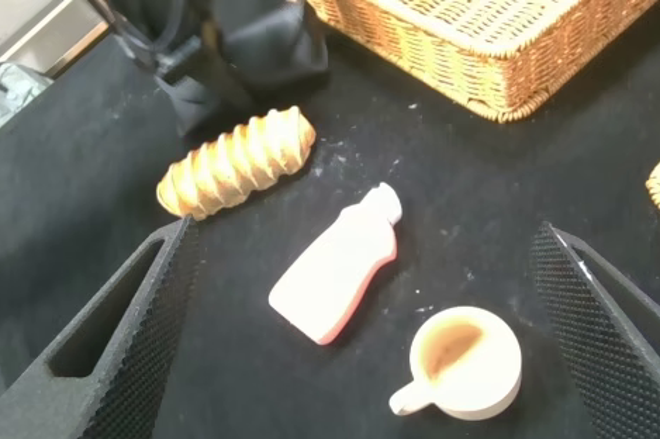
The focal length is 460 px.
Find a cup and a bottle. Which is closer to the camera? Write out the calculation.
Cup: at (463, 362), depth ≈ 27.1 cm
Bottle: at (334, 268), depth ≈ 30.3 cm
Depths: 27.1 < 30.3
Closer: cup
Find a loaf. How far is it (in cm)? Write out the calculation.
Position in the image: (235, 161)
Edges: (163, 204), (312, 125)
Apparent size = √((312 − 163)² + (204 − 125)²) = 169 px
True size ≈ 14.4 cm
Depth = focal length × true size ÷ apparent size = 460 × 14.4 ÷ 169 = 39.2 cm
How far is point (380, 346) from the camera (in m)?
0.30
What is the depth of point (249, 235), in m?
0.38
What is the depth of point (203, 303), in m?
0.37
